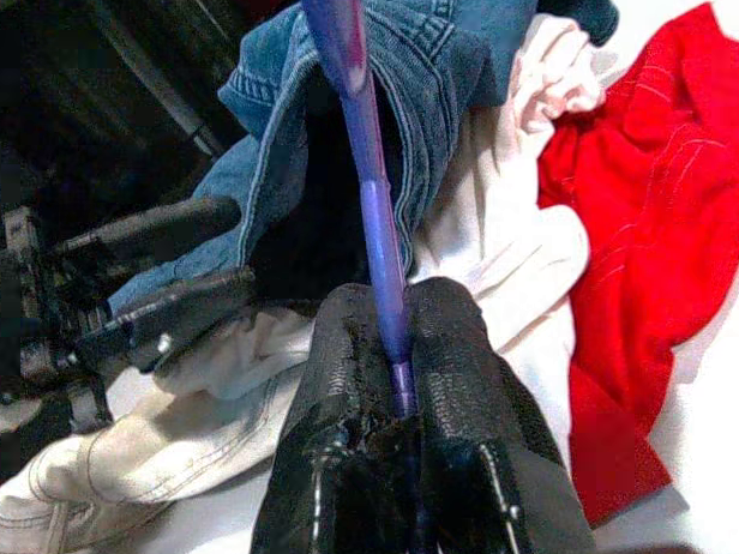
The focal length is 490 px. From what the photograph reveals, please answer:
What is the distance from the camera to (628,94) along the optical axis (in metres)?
0.295

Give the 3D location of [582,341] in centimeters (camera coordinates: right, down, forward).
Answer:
(9.0, 2.7, 20.7)

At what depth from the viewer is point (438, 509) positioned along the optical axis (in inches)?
2.40

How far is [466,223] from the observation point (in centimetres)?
25.2

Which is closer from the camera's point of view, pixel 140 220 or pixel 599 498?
pixel 599 498

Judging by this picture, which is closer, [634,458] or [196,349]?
[634,458]

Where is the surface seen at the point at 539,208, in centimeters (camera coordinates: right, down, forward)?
(9.1, -3.7, 25.9)

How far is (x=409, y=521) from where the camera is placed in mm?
64

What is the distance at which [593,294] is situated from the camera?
0.217 m

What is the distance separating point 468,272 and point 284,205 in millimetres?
96

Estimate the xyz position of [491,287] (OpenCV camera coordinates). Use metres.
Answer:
(0.056, 0.005, 0.224)

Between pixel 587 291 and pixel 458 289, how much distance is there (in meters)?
0.157

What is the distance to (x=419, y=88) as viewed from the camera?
0.673 feet

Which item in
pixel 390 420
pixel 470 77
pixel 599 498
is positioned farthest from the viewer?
pixel 470 77

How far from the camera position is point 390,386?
72 millimetres

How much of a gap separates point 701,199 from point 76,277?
29.9 centimetres

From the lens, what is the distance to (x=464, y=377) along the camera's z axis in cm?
6.5

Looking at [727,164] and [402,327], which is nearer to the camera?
[402,327]

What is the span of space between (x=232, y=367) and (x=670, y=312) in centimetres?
20.3

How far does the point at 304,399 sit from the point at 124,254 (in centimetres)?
21.7

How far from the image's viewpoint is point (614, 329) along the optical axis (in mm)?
199

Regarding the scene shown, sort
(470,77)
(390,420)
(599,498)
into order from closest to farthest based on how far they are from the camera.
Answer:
1. (390,420)
2. (599,498)
3. (470,77)

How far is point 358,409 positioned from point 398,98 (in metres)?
0.162
